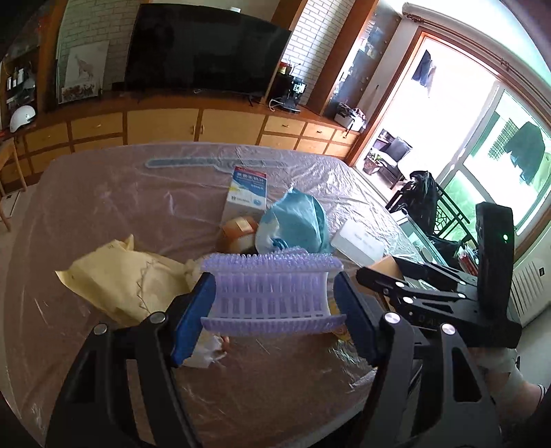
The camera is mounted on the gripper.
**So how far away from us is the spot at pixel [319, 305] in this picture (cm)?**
I'd say 9.8 cm.

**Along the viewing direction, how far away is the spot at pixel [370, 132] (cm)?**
It's about 224.8 cm away.

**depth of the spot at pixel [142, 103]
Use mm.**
1082 mm, roughly.

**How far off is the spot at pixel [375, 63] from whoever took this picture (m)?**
The spot at pixel [375, 63] sits about 1.798 m away.

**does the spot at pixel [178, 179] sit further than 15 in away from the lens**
No

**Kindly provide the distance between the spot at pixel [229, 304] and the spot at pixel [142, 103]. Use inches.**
~62.8 in

